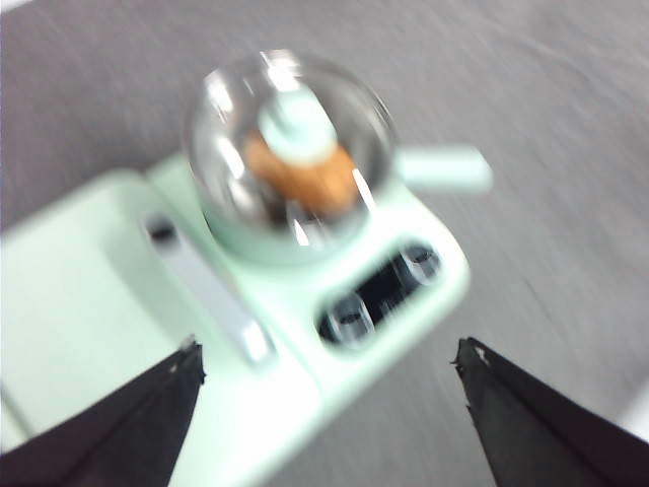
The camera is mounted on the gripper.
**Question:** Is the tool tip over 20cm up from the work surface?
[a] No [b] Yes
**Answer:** b

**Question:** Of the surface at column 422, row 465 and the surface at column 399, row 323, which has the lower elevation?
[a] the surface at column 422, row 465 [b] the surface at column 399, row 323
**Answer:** a

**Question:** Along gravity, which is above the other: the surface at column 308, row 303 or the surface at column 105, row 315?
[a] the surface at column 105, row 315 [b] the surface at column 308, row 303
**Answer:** a

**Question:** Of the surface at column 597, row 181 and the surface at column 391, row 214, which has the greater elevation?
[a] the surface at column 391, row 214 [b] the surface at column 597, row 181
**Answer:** a

